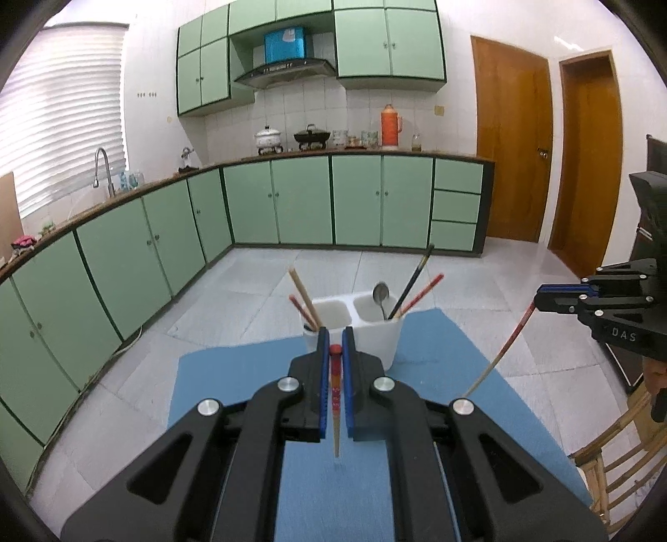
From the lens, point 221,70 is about 148.6 cm away.
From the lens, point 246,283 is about 166.1 cm away.
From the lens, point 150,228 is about 121.0 cm away.
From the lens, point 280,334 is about 122.3 cm away.
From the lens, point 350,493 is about 22.9 cm away.
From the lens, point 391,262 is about 182.9 cm away.
